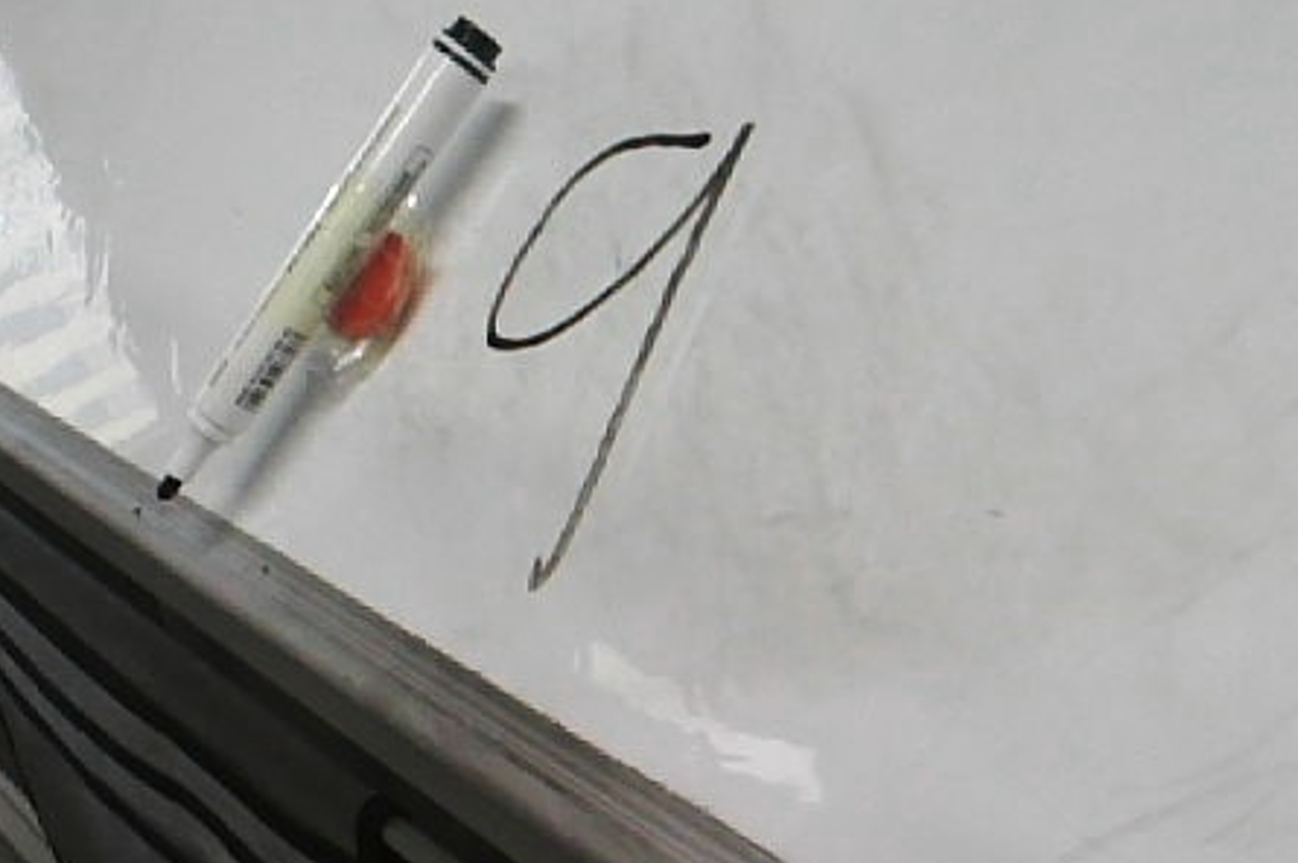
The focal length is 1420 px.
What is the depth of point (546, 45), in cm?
34.4
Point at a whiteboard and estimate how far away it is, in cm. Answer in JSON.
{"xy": [984, 569], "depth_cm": 23.8}
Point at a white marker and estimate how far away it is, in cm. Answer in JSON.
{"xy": [453, 71], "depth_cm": 33.0}
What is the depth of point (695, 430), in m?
0.285
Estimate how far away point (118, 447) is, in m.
0.430
